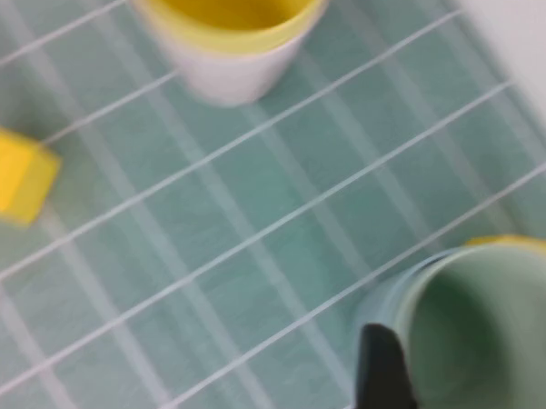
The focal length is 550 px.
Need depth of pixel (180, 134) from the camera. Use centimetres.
29.6 cm
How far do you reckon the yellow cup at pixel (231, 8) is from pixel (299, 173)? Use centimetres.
9.6 cm
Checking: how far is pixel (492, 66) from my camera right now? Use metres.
0.322 m
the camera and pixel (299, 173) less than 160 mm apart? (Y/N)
N
